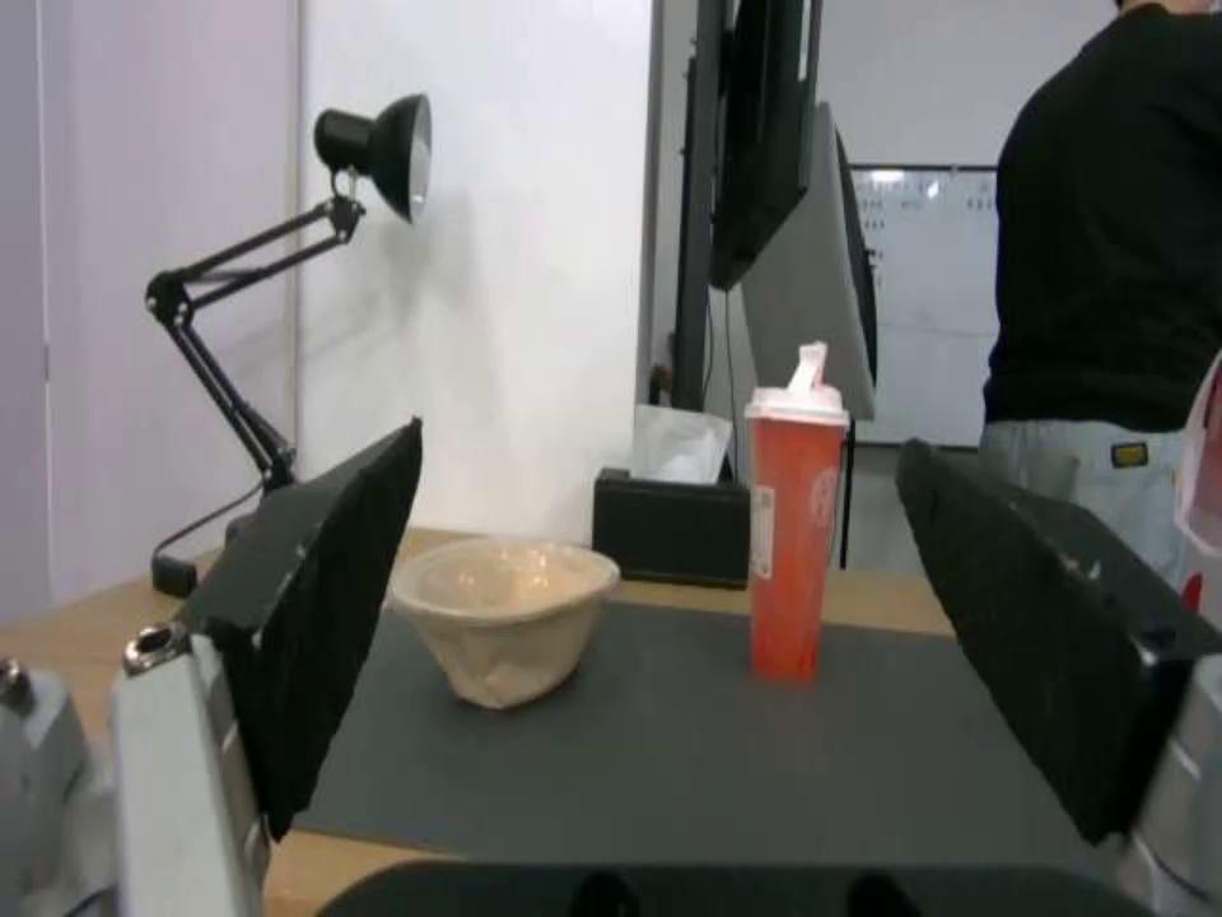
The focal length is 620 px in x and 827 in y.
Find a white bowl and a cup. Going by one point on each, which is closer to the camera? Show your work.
White bowl: at (507, 619), depth ≈ 41.2 cm
Cup: at (800, 422), depth ≈ 49.6 cm
Compare the depths: 41.2 < 49.6
Closer to the camera: white bowl
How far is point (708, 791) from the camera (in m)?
0.384
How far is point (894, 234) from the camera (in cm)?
267.7
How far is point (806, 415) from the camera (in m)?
0.495
